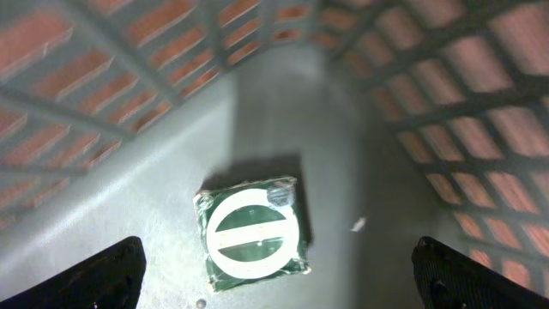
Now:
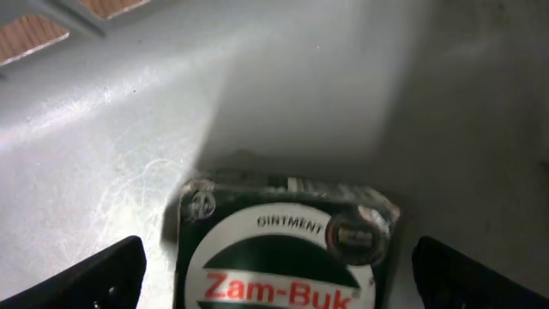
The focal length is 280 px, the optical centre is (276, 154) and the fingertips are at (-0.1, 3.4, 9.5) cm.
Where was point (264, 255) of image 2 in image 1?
[241, 217]
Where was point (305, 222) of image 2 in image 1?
[255, 196]
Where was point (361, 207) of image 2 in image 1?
[277, 181]
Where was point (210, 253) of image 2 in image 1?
[216, 224]
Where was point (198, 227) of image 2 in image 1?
[206, 213]
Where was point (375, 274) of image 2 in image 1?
[293, 209]
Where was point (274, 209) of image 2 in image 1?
[239, 194]
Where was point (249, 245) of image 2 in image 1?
[233, 215]
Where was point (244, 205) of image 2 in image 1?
[225, 197]
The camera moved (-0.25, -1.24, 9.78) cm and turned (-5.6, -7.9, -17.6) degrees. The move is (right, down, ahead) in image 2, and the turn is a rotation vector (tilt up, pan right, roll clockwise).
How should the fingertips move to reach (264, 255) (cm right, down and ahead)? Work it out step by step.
Match in image 1: (241, 217)
Lens distortion: small
Without the rotation = (241, 217) rotated by (5.6, 7.9, 17.6) degrees = (267, 181)
Shift in y = 181 - 255 = -74 px
Pixels from centre = 181 - 154 = 27 px
Depth = (focal length · move down - pixels from centre · move ahead) / shift = (280 · (-1.24) - 27 · 9.78) / (-74) = (-347.2 - 264.06) / (-74) = -611.26 / (-74) = 8.3 cm
Right of the camera = (x - centre x) · depth / focal length = (264 - 276) · 8.3 / 280 = -0.4 cm
Down from the camera = (y - centre y) · depth / focal length = (255 - 154) · 8.3 / 280 = 3.0 cm
From the fingertips = (right, down, depth) - fingertips = (-0.4, 3.0, 8.3) - (-0.1, 3.4, 9.5) = (-0.3, -0.4, -1.2) cm
If I closed now, would that point be between the fingertips? yes
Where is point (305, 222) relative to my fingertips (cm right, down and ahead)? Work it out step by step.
Match in image 1: (255, 196)
Lens distortion: small
Without the rotation = (255, 196) rotated by (5.6, 7.9, 17.6) degrees = (286, 166)
Shift in y = 166 - 222 = -56 px
Pixels from centre = 166 - 154 = 12 px
Depth = (focal length · move down - pixels from centre · move ahead) / shift = (280 · (-1.24) - 12 · 9.78) / (-56) = (-347.2 - 117.36) / (-56) = -464.56 / (-56) = 8.3 cm
Right of the camera = (x - centre x) · depth / focal length = (305 - 276) · 8.3 / 280 = 0.9 cm
Down from the camera = (y - centre y) · depth / focal length = (222 - 154) · 8.3 / 280 = 2.0 cm
From the fingertips = (right, down, depth) - fingertips = (0.9, 2.0, 8.3) - (-0.1, 3.4, 9.5) = (1.0, -1.4, -1.2) cm
If I closed now, would that point be between the fingertips? maybe
